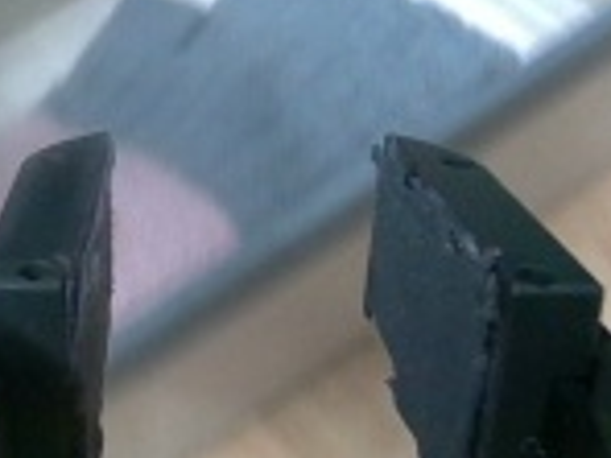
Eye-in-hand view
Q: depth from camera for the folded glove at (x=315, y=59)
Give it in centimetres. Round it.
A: About 30 centimetres from the camera.
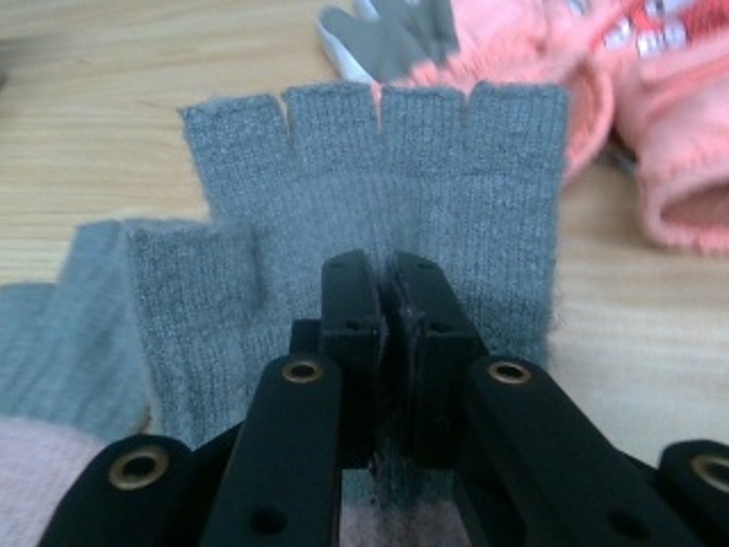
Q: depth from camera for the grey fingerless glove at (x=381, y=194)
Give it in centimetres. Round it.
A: About 10 centimetres from the camera.
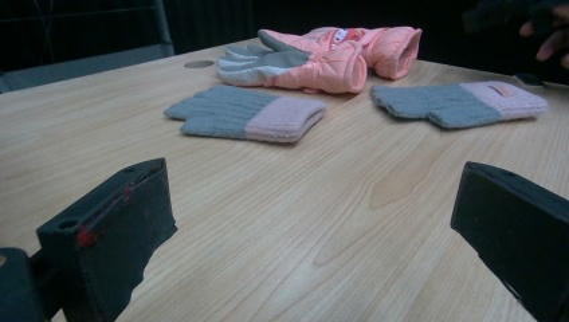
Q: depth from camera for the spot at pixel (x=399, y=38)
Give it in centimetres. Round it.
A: About 37 centimetres from the camera.
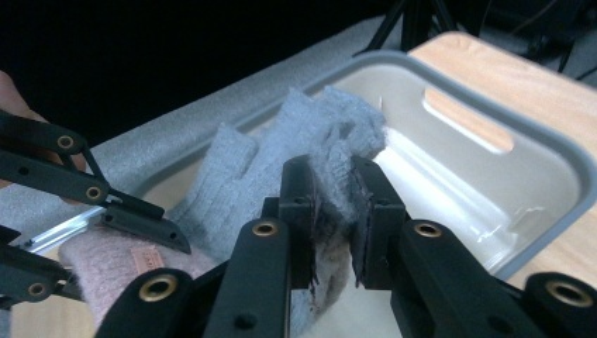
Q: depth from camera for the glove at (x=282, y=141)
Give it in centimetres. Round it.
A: About 14 centimetres from the camera.
